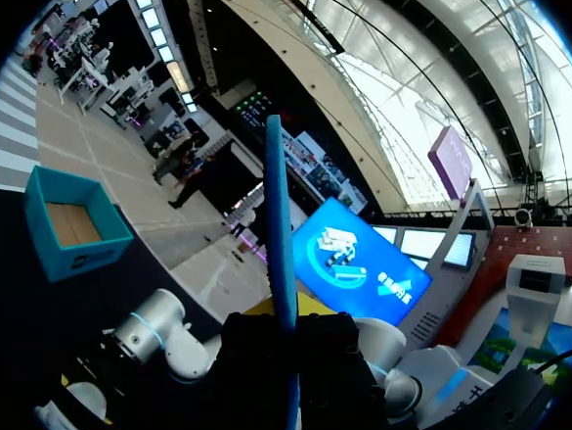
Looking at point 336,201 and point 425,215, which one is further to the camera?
point 425,215

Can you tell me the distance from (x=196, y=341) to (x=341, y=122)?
733.6 cm

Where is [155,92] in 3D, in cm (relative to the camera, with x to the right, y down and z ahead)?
(-451.5, -418.3, 515.5)

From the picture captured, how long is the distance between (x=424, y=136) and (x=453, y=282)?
463.3cm

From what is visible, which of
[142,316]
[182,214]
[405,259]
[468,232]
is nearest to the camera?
[142,316]

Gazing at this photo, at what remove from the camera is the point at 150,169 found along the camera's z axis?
4593mm

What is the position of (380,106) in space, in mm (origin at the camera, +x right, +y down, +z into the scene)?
(2924, -3374, 5299)

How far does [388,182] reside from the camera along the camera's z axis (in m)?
6.241

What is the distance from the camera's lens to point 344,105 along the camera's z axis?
628.2cm

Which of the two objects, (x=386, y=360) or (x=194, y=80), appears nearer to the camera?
(x=386, y=360)

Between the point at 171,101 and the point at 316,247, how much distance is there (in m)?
7.801

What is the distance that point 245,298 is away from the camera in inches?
149.78

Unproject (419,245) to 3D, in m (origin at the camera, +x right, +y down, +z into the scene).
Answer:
(2.255, 0.518, 2.943)

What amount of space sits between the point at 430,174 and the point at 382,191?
2.122 meters

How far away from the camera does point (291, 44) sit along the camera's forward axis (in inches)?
200.40

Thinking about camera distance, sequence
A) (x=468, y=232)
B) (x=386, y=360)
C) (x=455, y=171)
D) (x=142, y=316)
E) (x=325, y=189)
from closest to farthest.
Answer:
1. (x=386, y=360)
2. (x=142, y=316)
3. (x=455, y=171)
4. (x=468, y=232)
5. (x=325, y=189)

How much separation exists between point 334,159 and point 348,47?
4046 mm

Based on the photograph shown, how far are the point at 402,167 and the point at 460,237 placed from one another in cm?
386.8

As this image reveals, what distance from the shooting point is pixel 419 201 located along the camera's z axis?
4.938 m

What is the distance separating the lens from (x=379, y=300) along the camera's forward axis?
1.233 meters

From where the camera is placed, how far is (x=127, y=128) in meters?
4.675

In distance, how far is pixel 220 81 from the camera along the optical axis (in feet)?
22.800
